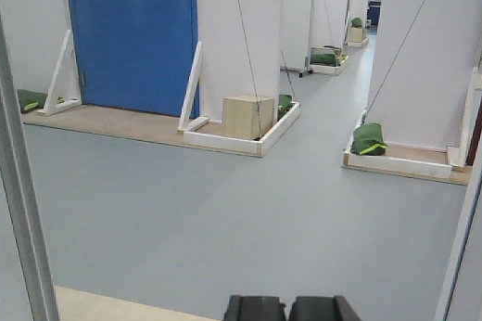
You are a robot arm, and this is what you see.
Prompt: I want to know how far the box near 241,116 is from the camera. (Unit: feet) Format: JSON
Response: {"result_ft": 9.3}

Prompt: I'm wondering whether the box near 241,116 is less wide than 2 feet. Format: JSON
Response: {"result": true}

